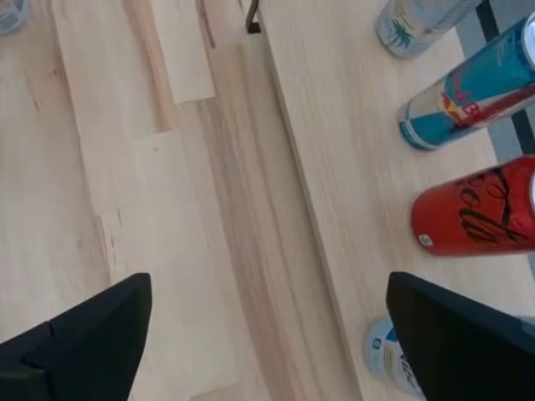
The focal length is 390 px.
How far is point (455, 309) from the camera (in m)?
0.08
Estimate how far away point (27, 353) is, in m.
0.06
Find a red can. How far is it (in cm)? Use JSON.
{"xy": [528, 205], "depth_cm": 23.6}
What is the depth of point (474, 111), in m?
0.29
